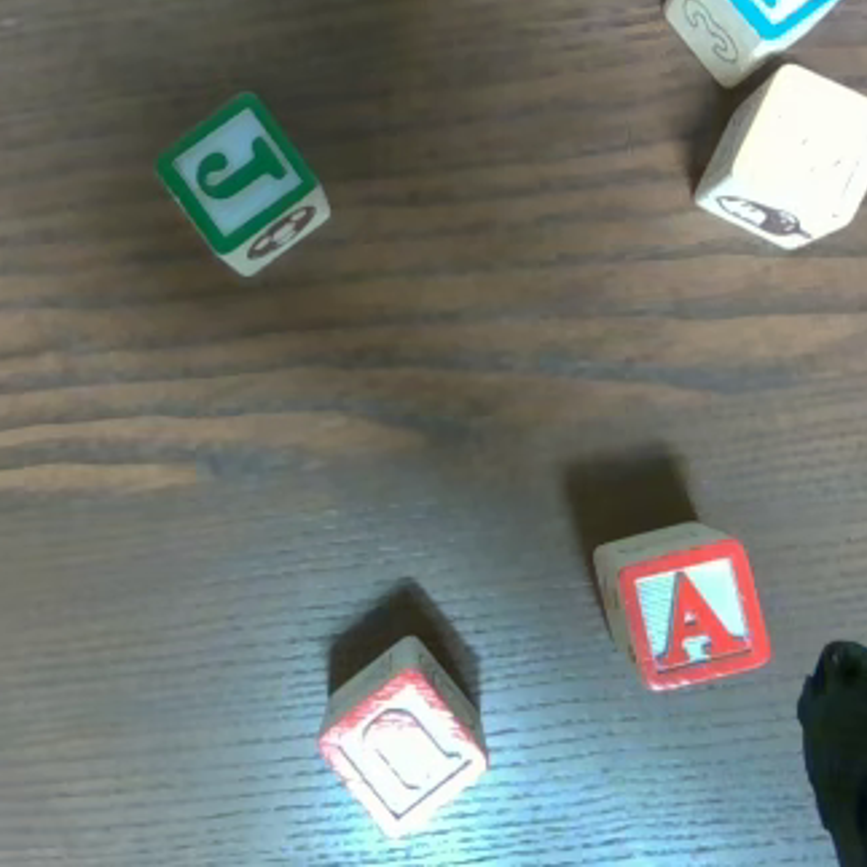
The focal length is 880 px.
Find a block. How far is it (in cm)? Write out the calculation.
Location: (240, 181)
Edge pixels: (194, 222), (294, 149)
Size in the image = √((294 - 194)² + (222 - 149)²) = 124 px
Actual size ≈ 2.9 cm
Distance from the camera = focal length · actual size / size in the image = 880 · 2.9 / 124 = 20.6 cm
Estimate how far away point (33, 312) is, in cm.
23.9
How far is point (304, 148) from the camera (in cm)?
23.7
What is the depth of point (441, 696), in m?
0.20
